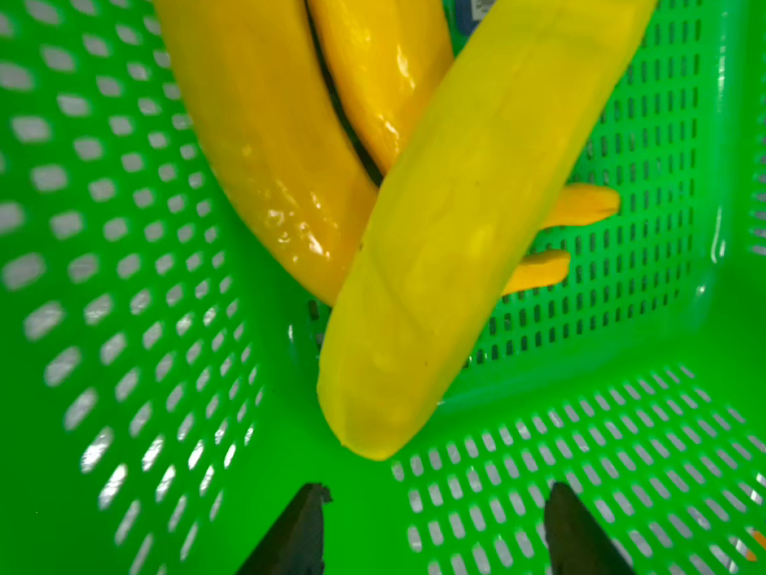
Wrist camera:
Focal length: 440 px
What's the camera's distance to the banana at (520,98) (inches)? 3.7 in
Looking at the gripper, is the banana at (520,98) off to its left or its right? Right
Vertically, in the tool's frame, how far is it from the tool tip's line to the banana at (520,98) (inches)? Up: 2.9 in
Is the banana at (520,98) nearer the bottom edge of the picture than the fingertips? No
